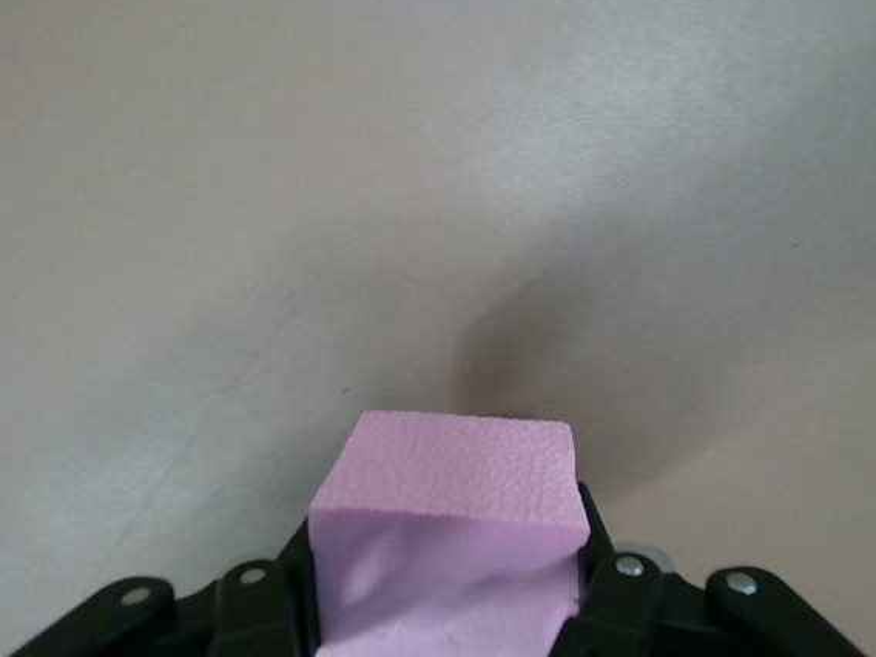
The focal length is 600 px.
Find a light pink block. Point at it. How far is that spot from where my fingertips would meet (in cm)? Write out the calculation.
Where the fingertips would meet: at (458, 506), depth: about 16.4 cm
Light pink block: at (448, 518), depth: about 11.8 cm
Forward = object depth - fingertip depth = 11.8 - 16.4 = -4.6 cm
Right of the fingertips: about 0.1 cm
Down from the fingertips: about -1.4 cm
Total distance = sqrt(forward^2 + right^2 + down^2) = sqrt((-4.6)^2 + 0.1^2 + (-1.4)^2) = 4.8 cm
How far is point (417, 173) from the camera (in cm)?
21.1
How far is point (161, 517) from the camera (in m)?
0.23
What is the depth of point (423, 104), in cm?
20.8
